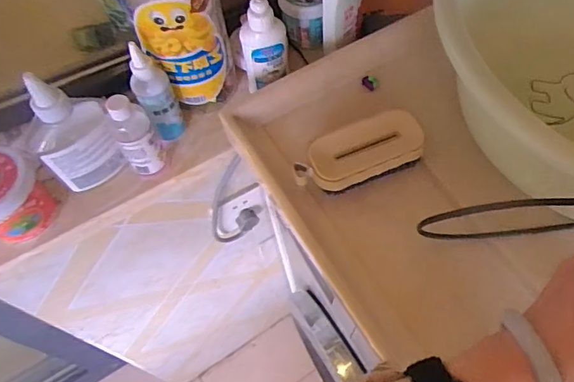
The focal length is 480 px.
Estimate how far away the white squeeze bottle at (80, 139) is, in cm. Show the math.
Edges: (24, 73), (116, 173)
Actual span across the line of sight: about 13.9 cm
Span in pixels = sqrt((116 - 24)^2 + (173 - 73)^2) = 136 px
Distance from the camera = focal length * actual span / span in pixels = 480 * 13.9 / 136 = 49.1 cm
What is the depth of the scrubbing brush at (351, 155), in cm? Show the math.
Edges: (294, 179), (422, 128)
Actual span across the line of sight: about 14.2 cm
Span in pixels = sqrt((422 - 294)^2 + (179 - 128)^2) = 138 px
Distance from the camera = focal length * actual span / span in pixels = 480 * 14.2 / 138 = 49.4 cm
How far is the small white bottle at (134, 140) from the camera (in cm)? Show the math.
Edges: (112, 95), (156, 173)
Actual span across the line of sight: about 9.6 cm
Span in pixels = sqrt((156 - 112)^2 + (173 - 95)^2) = 90 px
Distance from the camera = focal length * actual span / span in pixels = 480 * 9.6 / 90 = 51.2 cm
